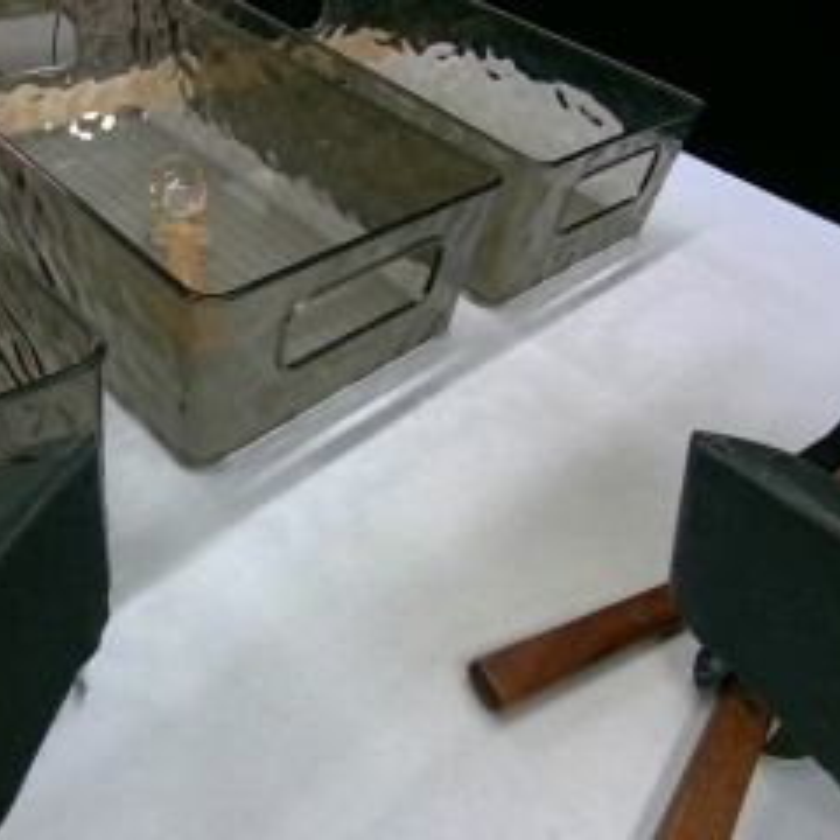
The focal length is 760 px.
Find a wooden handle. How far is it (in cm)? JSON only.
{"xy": [726, 778], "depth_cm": 20.7}
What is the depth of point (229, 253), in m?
0.364
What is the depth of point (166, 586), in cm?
23.6
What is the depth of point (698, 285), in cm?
41.6
